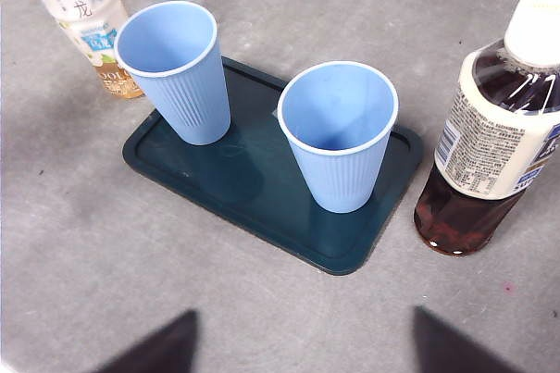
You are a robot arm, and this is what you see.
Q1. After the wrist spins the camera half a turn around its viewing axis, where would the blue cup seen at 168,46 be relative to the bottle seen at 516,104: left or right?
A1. Right.

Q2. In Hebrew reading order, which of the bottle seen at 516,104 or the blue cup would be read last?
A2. The blue cup.

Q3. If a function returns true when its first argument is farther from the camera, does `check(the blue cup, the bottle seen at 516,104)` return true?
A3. Yes.

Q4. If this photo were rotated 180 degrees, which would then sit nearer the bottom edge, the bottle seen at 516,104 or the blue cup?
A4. The blue cup.

